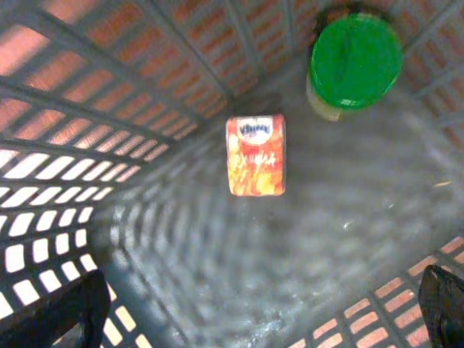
Q1. how far the crinkly orange packet from gripper fingers
1) 213mm 2) 110mm
A1. 1

